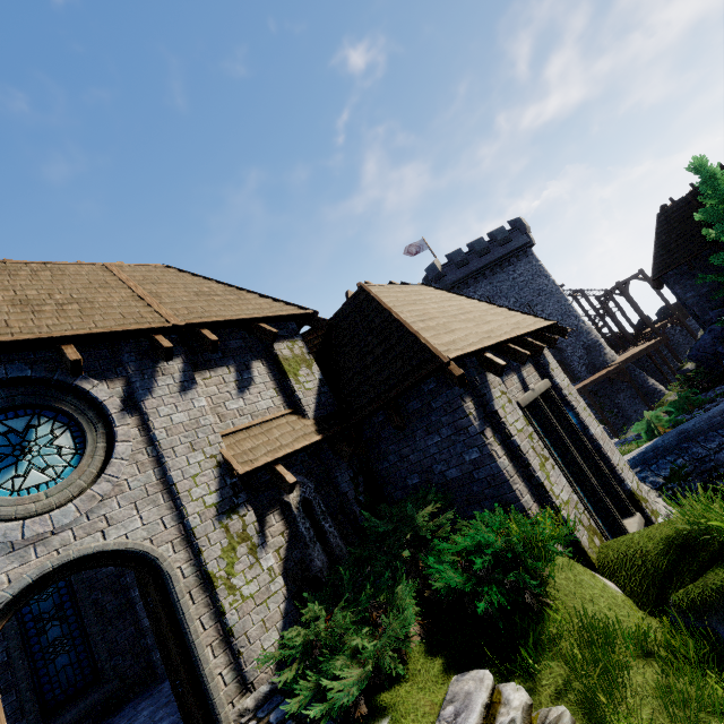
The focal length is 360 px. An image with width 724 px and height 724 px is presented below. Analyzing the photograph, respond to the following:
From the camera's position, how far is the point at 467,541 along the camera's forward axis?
529cm

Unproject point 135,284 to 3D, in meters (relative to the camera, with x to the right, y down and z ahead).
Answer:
(-5.00, -1.71, 7.98)

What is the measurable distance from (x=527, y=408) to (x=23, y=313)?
9.93m

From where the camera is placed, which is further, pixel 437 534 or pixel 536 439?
pixel 536 439

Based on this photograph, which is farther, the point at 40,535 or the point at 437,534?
the point at 437,534

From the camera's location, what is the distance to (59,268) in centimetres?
785

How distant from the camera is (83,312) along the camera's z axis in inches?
249

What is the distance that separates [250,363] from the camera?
26.1ft

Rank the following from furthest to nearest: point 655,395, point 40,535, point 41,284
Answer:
1. point 655,395
2. point 41,284
3. point 40,535

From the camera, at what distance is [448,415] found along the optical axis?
688 centimetres

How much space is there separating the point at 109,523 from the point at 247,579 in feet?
7.09

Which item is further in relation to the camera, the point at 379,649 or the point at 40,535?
the point at 40,535

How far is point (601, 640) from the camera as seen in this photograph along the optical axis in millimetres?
4438

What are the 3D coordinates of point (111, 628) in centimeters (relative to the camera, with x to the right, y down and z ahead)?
(-591, 628, 853)

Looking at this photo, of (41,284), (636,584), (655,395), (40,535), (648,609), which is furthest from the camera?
(655,395)

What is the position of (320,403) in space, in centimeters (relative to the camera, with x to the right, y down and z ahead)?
(-95, 95, 832)

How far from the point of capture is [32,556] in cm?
446

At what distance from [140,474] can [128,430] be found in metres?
0.73

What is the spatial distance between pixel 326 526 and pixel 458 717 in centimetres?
384

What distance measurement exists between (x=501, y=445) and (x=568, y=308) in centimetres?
3468

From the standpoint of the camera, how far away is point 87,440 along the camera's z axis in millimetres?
5512

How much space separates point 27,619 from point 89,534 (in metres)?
6.10

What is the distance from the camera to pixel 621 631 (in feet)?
13.9
